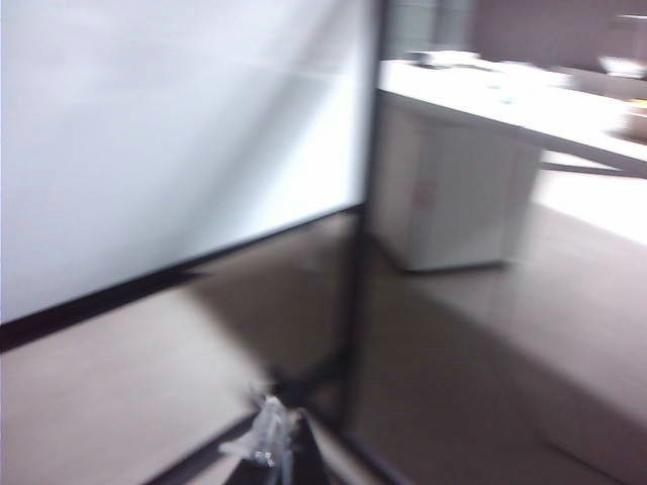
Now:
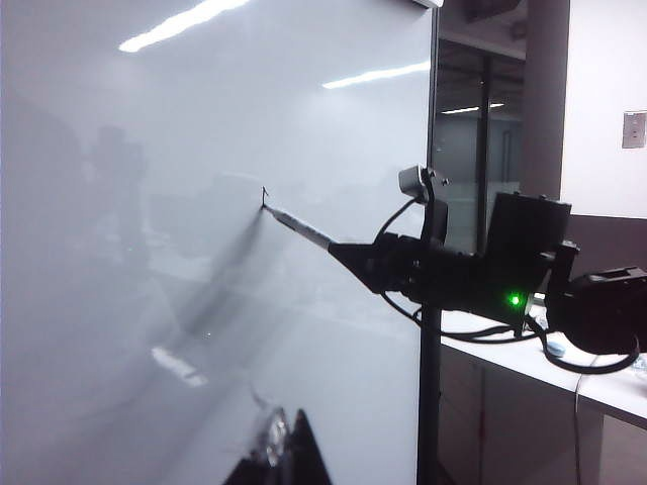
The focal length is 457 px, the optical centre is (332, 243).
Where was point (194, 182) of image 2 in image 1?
out of view
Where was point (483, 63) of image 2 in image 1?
out of view
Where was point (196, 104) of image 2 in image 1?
out of view
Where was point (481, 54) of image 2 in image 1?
out of view
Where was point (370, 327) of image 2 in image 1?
out of view
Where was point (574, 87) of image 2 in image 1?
out of view
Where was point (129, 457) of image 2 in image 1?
out of view
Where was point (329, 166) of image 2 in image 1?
out of view
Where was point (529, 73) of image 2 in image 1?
out of view
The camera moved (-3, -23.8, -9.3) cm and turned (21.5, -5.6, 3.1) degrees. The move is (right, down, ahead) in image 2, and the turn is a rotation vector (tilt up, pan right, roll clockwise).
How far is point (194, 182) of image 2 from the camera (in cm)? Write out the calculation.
In image 1: out of view, so can't triangulate
Depth by eye ≈ 48.9 cm
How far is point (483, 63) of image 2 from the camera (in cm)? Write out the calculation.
In image 1: out of view, so can't triangulate
Depth by eye ≈ 334.9 cm
